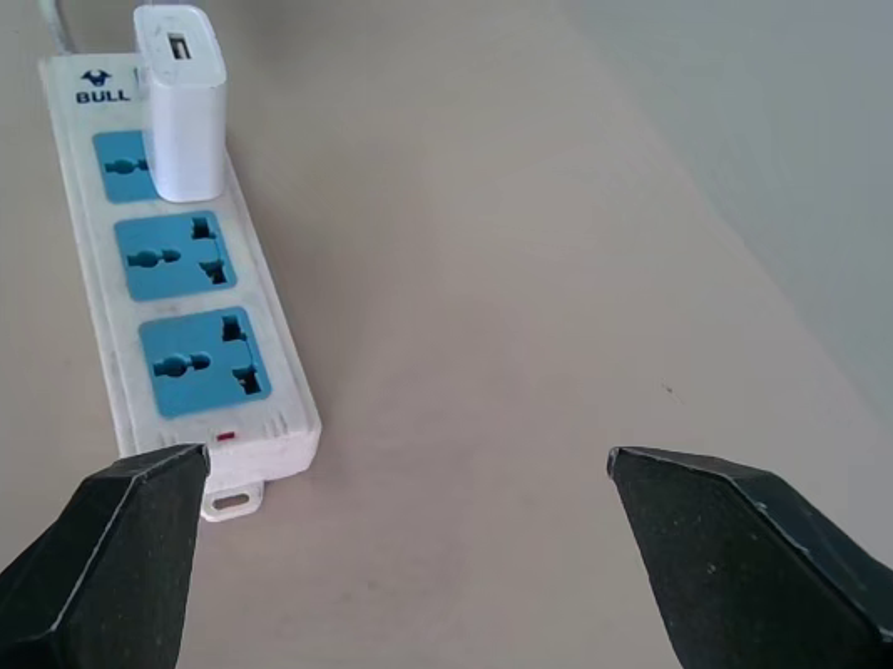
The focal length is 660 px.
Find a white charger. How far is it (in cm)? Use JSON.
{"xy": [183, 66], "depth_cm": 19.7}
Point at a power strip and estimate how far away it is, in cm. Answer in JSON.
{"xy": [201, 360], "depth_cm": 20.4}
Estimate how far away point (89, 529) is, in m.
0.069
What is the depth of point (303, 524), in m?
0.217
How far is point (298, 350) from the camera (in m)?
0.248
